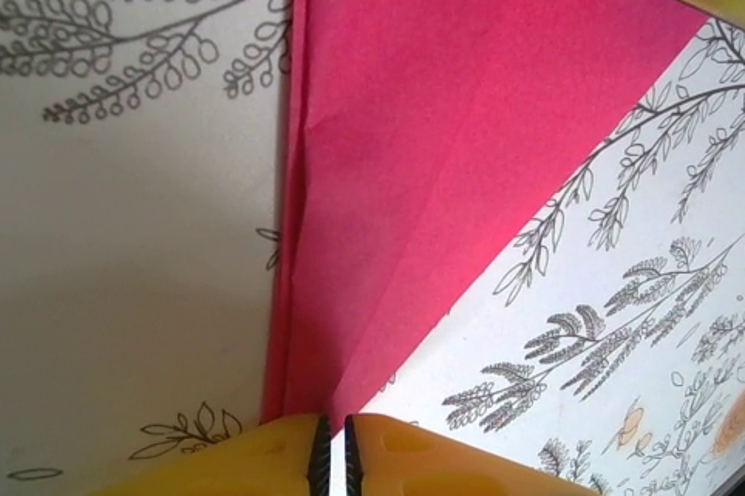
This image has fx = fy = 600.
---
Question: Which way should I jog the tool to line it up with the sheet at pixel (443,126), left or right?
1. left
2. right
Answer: 2

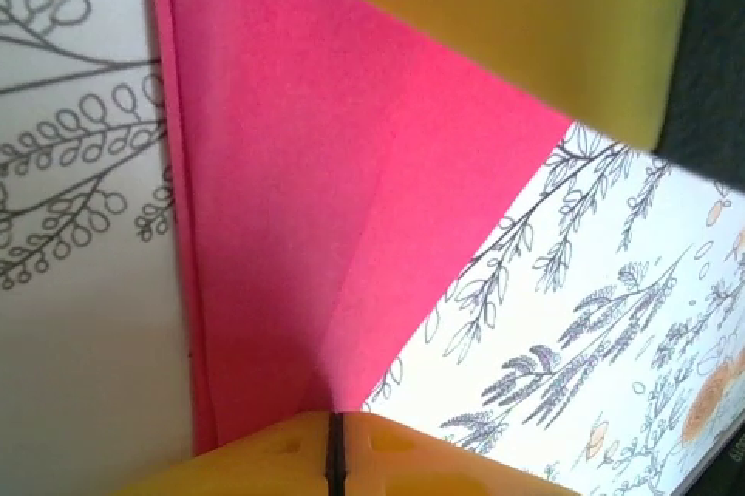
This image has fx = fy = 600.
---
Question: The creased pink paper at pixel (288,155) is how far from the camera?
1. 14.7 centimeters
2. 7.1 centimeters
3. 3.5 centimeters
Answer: 2

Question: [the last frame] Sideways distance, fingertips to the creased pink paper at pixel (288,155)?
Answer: 0.6 centimeters left.

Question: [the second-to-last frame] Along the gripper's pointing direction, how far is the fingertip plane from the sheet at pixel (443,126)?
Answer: 1.3 centimeters.

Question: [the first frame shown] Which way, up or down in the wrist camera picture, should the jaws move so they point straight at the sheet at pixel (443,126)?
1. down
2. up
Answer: 2

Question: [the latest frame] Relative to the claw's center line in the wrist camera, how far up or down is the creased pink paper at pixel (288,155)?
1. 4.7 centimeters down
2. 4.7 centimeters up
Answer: 2

